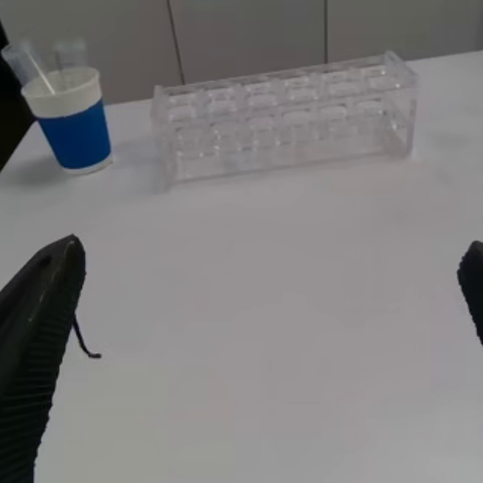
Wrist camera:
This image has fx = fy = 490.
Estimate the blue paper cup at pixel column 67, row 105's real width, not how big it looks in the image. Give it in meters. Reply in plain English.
The physical width of the blue paper cup at pixel column 67, row 105 comes out to 0.06 m.
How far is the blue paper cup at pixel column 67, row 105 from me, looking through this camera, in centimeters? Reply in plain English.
Looking through the camera, the blue paper cup at pixel column 67, row 105 is about 47 cm away.
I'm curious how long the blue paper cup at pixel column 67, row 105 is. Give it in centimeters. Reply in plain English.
The estimated length of the blue paper cup at pixel column 67, row 105 is 10 cm.
